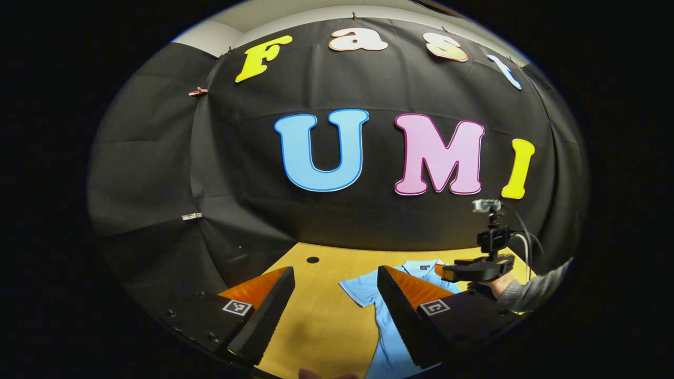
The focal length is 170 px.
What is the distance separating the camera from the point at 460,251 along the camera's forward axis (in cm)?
58.5

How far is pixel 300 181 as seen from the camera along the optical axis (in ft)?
2.038

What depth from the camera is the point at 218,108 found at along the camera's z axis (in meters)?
0.553

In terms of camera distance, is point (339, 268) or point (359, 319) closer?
point (359, 319)

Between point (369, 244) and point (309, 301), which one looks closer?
point (309, 301)

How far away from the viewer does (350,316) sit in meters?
0.341

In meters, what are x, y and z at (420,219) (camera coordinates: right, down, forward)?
(0.331, 0.116, 0.588)

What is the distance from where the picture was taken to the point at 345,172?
58.0 centimetres

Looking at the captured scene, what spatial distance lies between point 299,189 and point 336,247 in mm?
348

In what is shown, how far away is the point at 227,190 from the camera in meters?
0.661

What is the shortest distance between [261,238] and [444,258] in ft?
2.760

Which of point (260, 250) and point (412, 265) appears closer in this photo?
point (412, 265)

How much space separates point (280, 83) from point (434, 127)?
61.6cm

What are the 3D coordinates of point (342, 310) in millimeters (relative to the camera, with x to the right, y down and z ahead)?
(19, 375, 365)

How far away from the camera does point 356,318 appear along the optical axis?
33.3cm

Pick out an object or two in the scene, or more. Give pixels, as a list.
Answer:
- grey sleeve (536, 291)

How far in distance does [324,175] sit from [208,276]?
2.719 ft

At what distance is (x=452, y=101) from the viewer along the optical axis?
41.9 cm
